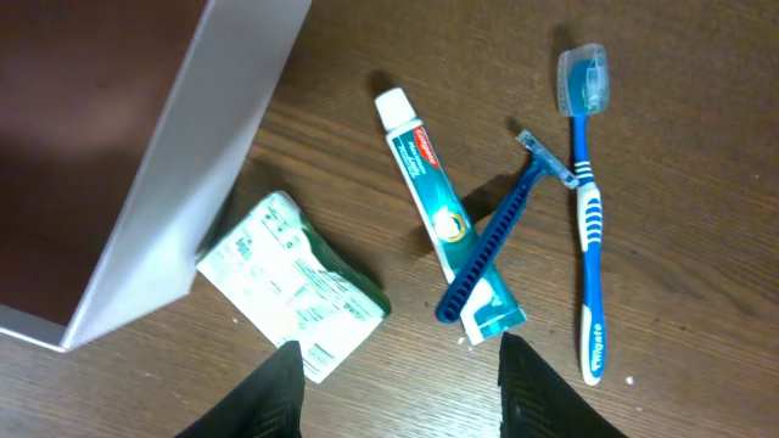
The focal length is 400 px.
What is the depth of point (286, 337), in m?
0.190
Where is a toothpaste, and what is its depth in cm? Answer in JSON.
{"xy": [493, 314], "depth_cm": 22.0}
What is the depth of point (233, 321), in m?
0.221
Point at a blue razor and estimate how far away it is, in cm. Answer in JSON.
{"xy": [544, 164], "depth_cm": 22.0}
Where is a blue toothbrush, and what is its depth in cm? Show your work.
Position in the image: (582, 66)
Edges: (583, 46), (583, 377)
Span in pixels = 377 - 46 = 331 px
Physical span ≈ 18.6 cm
Depth = focal length * physical span / span in pixels = 400 * 18.6 / 331 = 22.5 cm
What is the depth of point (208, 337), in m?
0.220
